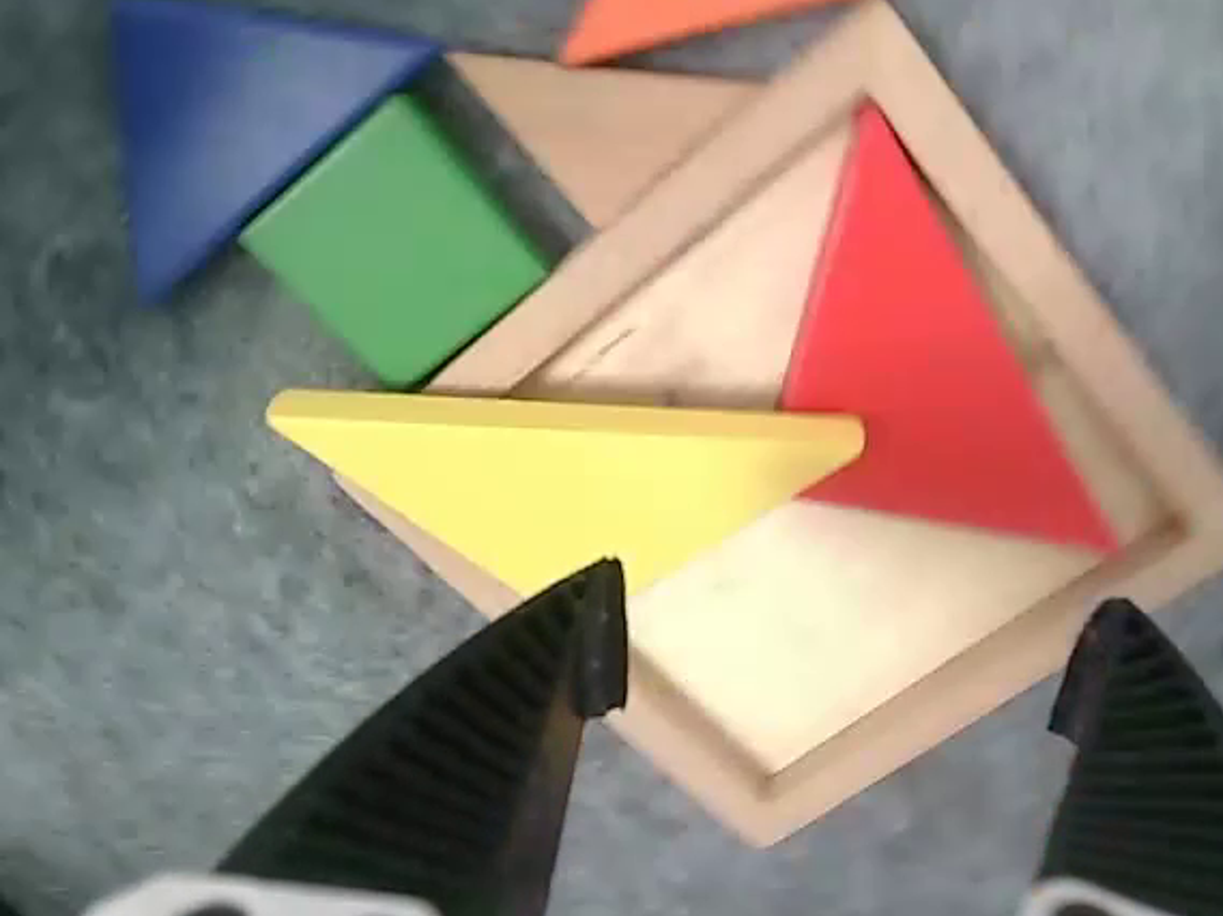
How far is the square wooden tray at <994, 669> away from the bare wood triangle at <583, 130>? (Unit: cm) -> 13.2 centimeters
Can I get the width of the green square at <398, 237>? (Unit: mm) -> 38 millimeters
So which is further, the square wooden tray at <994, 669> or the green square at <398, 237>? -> the square wooden tray
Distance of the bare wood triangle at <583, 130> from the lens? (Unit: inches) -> 6.4 inches
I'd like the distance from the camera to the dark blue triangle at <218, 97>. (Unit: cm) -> 15.7 centimeters
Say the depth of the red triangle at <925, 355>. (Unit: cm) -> 17.6 centimeters
